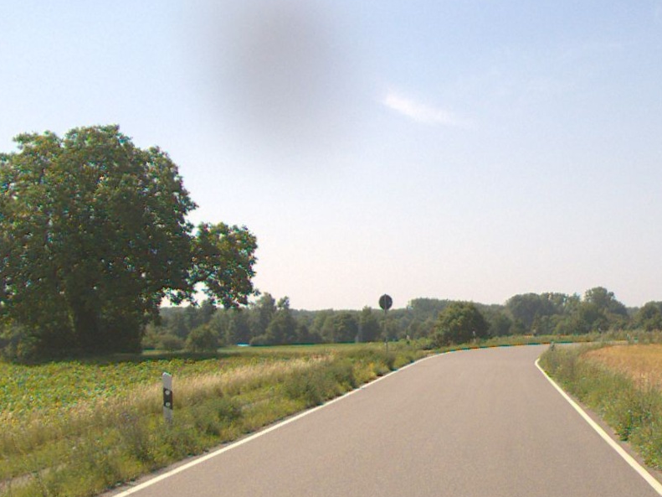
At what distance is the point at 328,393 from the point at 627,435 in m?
12.8

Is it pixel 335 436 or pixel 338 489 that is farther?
pixel 335 436

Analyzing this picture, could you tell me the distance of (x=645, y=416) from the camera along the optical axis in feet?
62.5

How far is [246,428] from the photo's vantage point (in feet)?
70.7

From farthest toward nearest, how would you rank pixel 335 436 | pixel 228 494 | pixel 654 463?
1. pixel 335 436
2. pixel 654 463
3. pixel 228 494

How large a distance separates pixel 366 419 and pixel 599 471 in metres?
9.71

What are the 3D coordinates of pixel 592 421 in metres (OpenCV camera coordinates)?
(4.54, 2.89, 23.23)

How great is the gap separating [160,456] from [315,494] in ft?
12.5

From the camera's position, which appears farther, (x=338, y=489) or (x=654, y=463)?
(x=654, y=463)

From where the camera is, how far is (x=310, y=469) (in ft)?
51.4

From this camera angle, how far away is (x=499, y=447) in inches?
721

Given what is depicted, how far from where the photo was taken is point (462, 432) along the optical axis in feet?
69.1

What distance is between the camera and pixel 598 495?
41.8ft

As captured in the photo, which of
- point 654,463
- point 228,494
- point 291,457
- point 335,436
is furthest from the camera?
point 335,436

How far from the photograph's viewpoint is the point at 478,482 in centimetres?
1393

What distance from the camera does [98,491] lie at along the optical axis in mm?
13707

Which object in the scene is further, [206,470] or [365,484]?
[206,470]

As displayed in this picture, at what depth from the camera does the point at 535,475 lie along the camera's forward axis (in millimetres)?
14660

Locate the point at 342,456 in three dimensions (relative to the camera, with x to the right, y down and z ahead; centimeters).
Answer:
(15, 253, 1733)

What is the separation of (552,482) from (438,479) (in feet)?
4.04

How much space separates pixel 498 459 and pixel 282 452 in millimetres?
3083

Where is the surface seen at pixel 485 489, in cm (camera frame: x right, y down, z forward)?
(152, 227, 1325)

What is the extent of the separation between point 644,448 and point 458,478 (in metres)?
3.59
